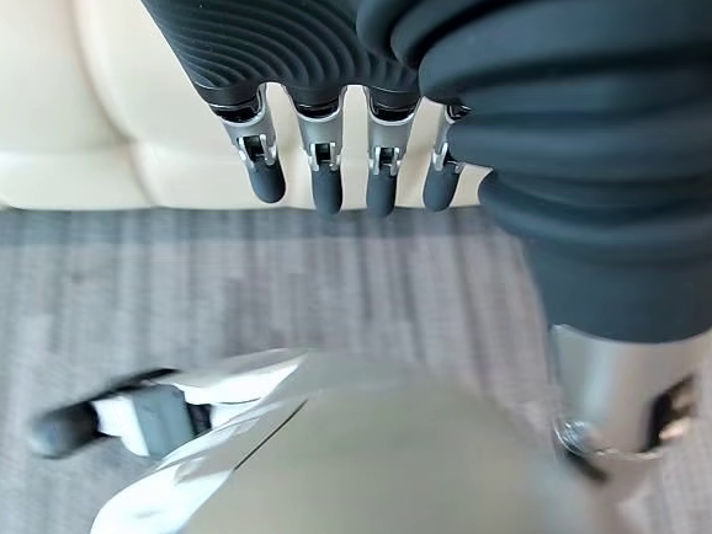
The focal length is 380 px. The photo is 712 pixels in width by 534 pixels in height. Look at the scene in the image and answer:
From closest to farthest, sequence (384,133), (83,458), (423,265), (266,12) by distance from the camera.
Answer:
(266,12)
(384,133)
(83,458)
(423,265)

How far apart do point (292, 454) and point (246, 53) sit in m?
0.12

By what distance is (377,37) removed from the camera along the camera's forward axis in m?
0.07

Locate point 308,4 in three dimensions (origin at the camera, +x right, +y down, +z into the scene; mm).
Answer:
(-8, -47, 71)

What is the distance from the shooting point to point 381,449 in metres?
0.12

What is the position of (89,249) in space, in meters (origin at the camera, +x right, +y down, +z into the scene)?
(-0.454, -0.030, 0.663)

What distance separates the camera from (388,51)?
6.8 centimetres

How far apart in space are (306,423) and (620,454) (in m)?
0.11

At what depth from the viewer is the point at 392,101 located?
12.4cm

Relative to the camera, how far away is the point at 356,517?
11.3 cm

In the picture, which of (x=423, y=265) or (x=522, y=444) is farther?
(x=423, y=265)

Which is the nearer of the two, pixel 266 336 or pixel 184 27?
pixel 184 27

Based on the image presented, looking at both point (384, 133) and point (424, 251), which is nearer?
point (384, 133)

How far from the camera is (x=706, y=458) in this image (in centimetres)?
72.6

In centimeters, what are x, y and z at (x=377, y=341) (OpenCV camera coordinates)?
(3.9, 13.3, 67.9)

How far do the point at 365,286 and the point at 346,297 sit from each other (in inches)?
1.61

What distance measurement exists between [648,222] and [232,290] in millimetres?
669

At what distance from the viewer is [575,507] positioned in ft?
0.42

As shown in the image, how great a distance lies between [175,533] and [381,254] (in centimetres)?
63.1

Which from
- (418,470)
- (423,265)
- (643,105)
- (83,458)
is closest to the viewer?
(643,105)

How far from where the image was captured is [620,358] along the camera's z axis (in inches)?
2.63

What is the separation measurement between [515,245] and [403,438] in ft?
2.44

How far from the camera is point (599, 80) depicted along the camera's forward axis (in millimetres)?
47
